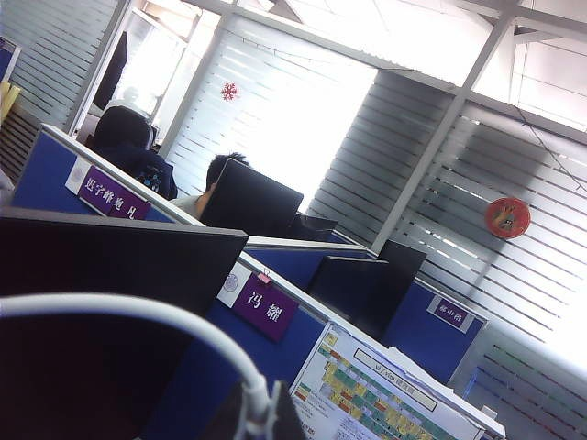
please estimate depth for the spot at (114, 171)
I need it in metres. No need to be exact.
0.94

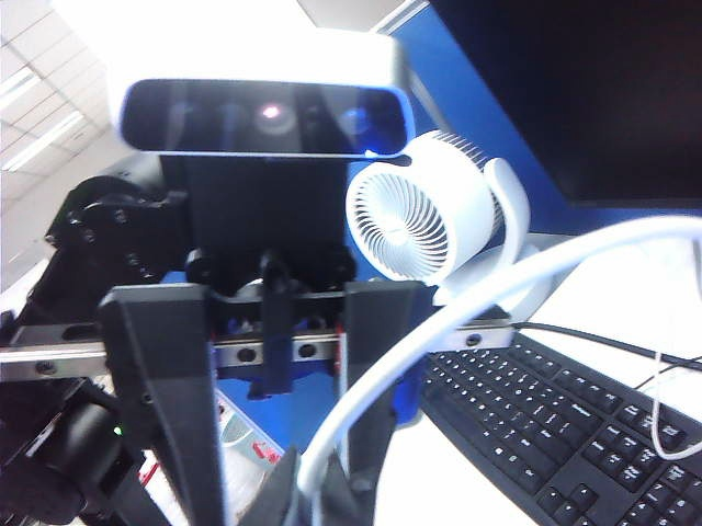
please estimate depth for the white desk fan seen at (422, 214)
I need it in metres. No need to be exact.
0.67

